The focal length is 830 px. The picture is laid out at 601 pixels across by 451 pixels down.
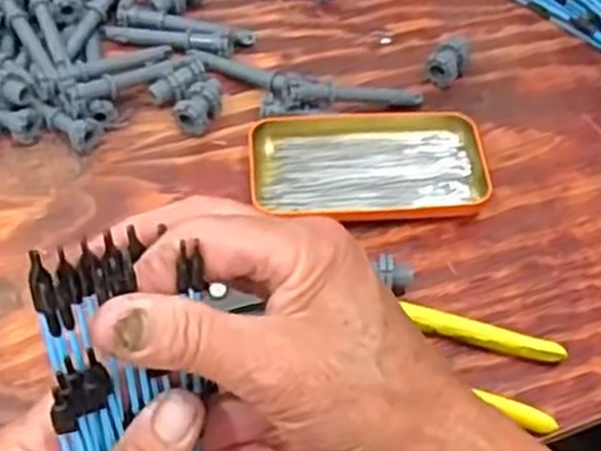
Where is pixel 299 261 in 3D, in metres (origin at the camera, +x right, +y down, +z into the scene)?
(0.000, 0.012, 0.276)

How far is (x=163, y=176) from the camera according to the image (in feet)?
1.744

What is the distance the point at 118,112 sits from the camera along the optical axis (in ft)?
1.849

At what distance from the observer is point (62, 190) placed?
20.56 inches

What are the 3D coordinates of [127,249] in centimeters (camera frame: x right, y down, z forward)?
(-6.2, 0.9, 30.2)

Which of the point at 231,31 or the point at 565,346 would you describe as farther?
the point at 231,31

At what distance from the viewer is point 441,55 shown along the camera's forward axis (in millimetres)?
573

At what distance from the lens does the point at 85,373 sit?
0.280m

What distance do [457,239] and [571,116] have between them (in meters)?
0.143

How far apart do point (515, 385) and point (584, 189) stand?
156 millimetres

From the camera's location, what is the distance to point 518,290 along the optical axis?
0.479m

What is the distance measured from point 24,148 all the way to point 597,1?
0.412 meters

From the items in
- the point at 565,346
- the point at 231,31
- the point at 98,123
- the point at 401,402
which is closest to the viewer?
the point at 401,402

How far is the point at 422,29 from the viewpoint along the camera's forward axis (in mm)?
623

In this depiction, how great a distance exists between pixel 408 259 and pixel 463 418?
22.5cm

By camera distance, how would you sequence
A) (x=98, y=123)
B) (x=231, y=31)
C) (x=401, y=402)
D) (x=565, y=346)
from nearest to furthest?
(x=401, y=402) → (x=565, y=346) → (x=98, y=123) → (x=231, y=31)

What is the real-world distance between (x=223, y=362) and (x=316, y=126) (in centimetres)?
29.6

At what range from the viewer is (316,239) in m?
0.281

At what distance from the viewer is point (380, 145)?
54.3cm

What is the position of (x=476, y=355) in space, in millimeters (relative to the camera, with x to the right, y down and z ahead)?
(97, 72, 457)

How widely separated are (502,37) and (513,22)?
0.019 meters

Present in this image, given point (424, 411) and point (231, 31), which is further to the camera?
point (231, 31)

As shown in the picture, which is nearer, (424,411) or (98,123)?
(424,411)
